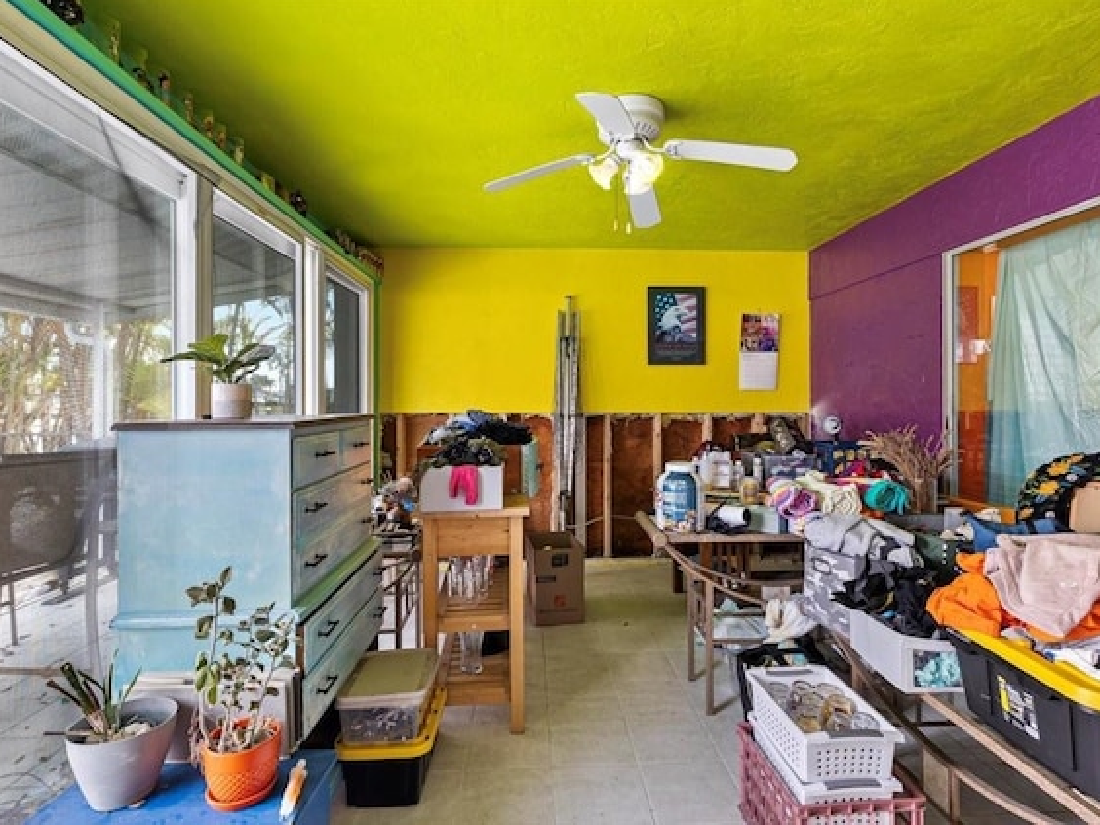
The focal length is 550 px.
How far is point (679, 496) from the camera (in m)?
2.648
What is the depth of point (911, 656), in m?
1.523
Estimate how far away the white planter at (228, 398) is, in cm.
167.4
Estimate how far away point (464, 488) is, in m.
2.164
